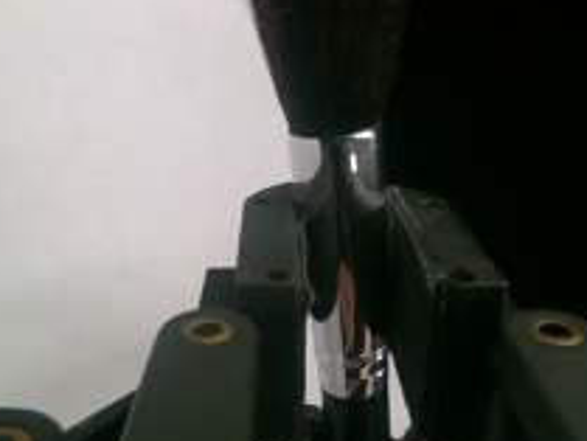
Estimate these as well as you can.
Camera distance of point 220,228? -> Roughly 31.1 cm.
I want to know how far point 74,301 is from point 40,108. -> About 8.5 cm.
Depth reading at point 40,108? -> The depth is 24.8 cm.
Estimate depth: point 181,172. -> The camera is 30.6 cm from point 181,172.
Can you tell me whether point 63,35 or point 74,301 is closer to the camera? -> Point 74,301.
